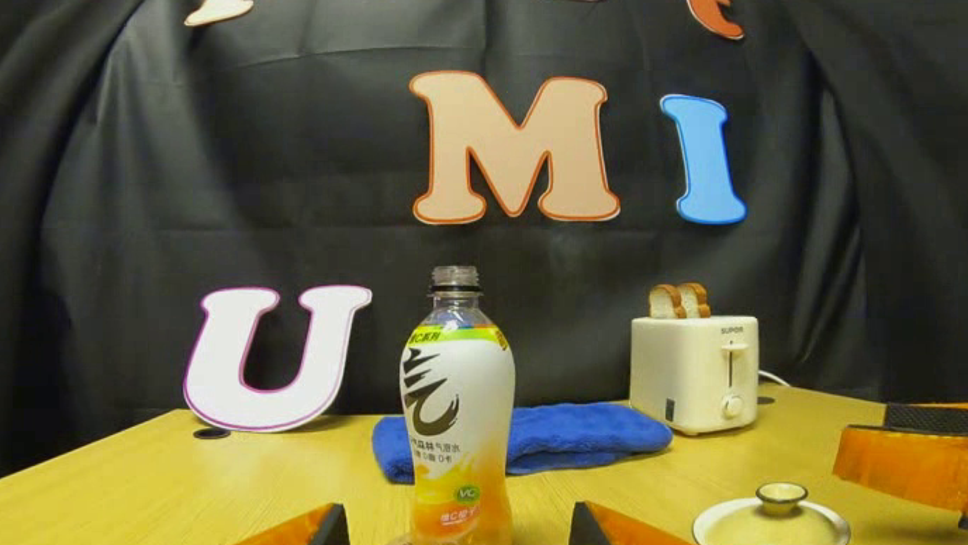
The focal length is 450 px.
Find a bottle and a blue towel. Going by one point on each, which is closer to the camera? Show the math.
Bottle: at (459, 354), depth ≈ 21.4 cm
Blue towel: at (571, 435), depth ≈ 43.7 cm
Depths: 21.4 < 43.7
Closer to the camera: bottle
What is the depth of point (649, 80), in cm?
74.6
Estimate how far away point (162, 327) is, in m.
0.68
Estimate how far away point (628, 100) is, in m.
0.75
